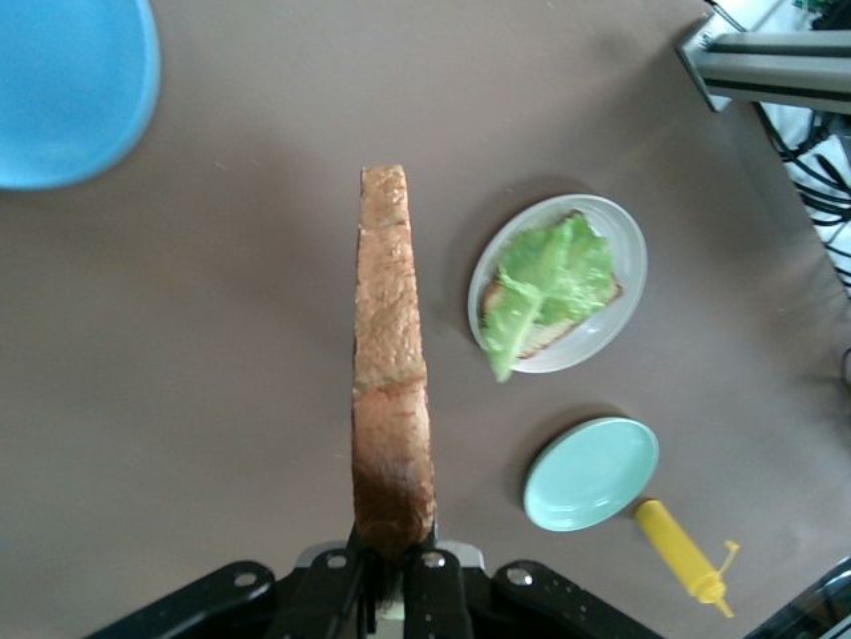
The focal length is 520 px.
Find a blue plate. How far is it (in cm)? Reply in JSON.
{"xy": [599, 466], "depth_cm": 72.1}
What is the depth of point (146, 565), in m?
0.574
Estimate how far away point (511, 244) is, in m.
0.497
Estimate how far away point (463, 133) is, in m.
0.448
